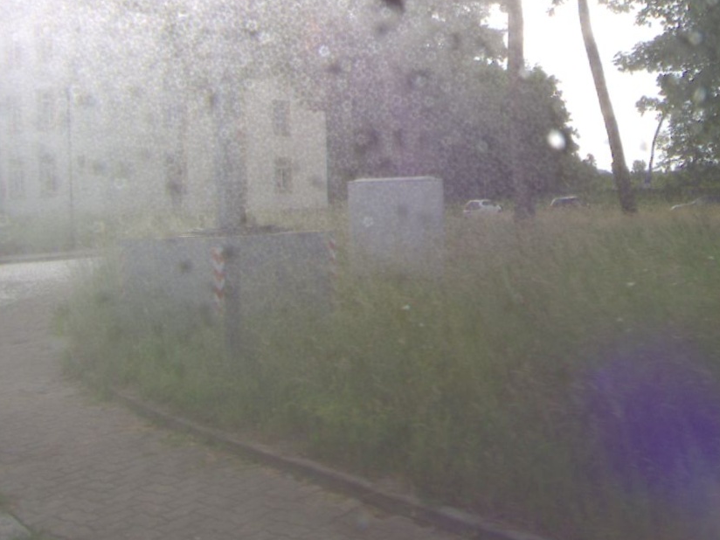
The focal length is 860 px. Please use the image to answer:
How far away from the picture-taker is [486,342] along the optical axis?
5.11 meters

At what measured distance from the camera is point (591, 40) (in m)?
31.7

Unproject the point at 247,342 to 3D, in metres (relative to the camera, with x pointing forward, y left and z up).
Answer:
(6.35, 0.77, -0.49)

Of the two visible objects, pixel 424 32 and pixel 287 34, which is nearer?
pixel 424 32

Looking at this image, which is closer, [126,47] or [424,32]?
[424,32]

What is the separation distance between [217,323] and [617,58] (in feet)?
44.5

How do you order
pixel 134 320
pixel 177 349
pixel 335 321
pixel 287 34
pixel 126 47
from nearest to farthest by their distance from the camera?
pixel 335 321 → pixel 177 349 → pixel 134 320 → pixel 287 34 → pixel 126 47

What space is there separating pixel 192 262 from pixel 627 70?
506 inches

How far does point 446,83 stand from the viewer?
2518 centimetres

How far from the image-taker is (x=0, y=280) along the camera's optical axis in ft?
63.2

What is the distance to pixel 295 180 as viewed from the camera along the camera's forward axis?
5700 centimetres

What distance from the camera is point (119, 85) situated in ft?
153

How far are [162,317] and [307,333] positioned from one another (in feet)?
6.74

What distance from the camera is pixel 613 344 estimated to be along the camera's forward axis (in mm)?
4393

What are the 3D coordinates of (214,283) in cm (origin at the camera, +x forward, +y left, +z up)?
(741, 118, -10)

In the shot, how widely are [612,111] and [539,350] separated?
2822 cm

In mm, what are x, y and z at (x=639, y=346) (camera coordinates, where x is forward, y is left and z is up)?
(4156, -1390, -373)

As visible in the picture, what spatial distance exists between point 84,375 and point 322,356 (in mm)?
2648

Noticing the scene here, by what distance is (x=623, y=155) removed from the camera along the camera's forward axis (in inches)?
1226

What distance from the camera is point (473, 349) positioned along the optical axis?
535 cm

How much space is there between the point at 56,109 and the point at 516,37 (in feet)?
119

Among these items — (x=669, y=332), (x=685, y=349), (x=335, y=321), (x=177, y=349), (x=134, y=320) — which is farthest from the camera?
(x=134, y=320)

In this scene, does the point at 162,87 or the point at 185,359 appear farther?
the point at 162,87
